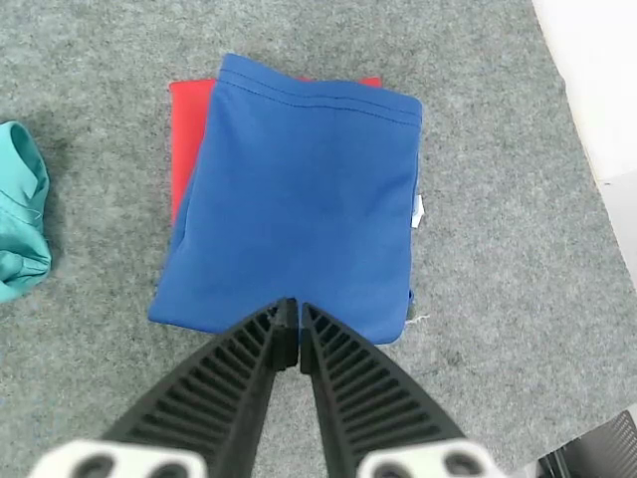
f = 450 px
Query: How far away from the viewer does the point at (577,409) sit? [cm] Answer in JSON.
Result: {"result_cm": 38.5}
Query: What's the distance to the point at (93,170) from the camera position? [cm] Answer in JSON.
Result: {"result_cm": 30.0}
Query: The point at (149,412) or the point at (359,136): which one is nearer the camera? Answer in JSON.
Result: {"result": "point at (149,412)"}
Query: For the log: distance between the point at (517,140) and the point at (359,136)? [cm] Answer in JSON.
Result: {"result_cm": 19.3}
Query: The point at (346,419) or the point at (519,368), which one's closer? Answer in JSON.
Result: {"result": "point at (346,419)"}
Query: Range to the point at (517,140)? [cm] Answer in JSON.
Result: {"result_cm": 40.2}
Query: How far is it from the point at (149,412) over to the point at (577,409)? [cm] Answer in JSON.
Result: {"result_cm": 40.6}
